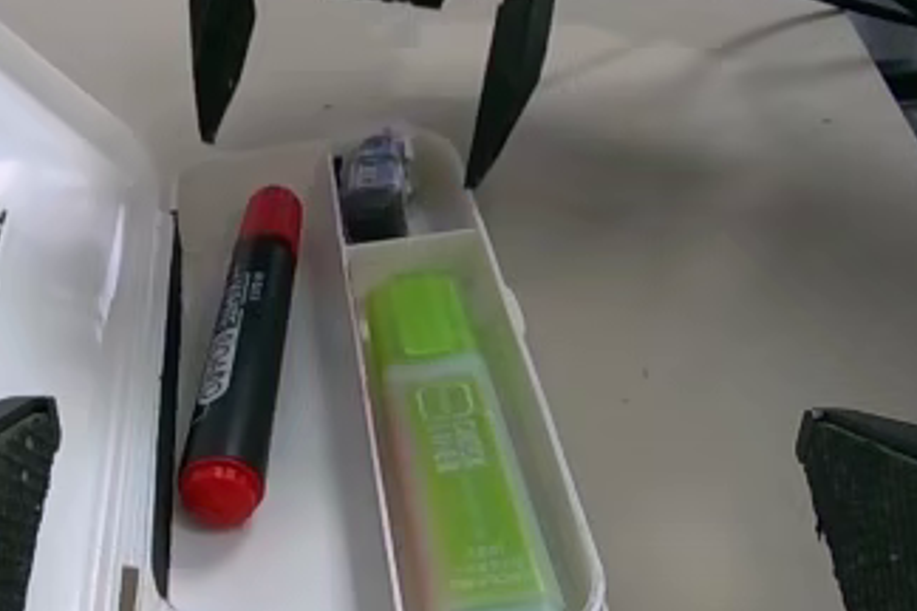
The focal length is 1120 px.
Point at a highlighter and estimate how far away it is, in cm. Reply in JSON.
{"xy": [476, 564], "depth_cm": 21.0}
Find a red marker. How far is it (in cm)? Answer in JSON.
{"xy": [236, 400], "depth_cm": 24.4}
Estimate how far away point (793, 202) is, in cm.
32.6
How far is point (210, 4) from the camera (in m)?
0.31
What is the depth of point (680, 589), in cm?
22.5
